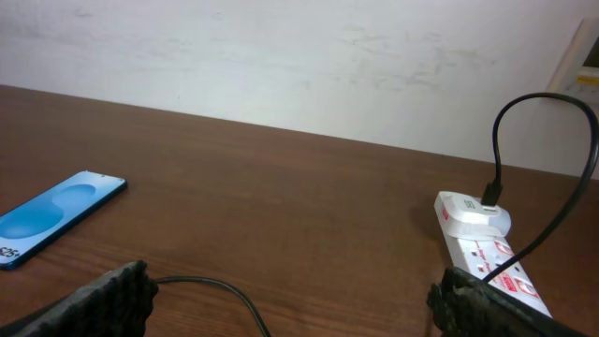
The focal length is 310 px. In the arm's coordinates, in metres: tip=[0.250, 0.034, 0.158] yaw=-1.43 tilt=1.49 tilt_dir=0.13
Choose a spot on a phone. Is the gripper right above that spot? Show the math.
Phone: at (38, 221)
Going straight down, the gripper lands: below the picture
Offset right in the picture ≈ -0.267 m
Offset up in the picture ≈ 0.188 m
Picture right, in the arm's axes = (cos(yaw), sin(yaw)) = (cos(-1.43), sin(-1.43)) = (0.140, -0.990)
Picture up, in the arm's axes = (-sin(yaw), cos(yaw)) = (0.990, 0.140)
Move = offset right * picture right + offset up * picture up = -0.267 * (0.140, -0.990) + 0.188 * (0.990, 0.140) = (0.149, 0.291) m
Target = tip + move = (0.250, 0.034) + (0.149, 0.291) = (0.399, 0.325) m
Distance to move = sqrt(0.149^2 + 0.291^2) = 0.327 m
Lined up (within 0.02 m)? 0.327 >= 0.02, so no
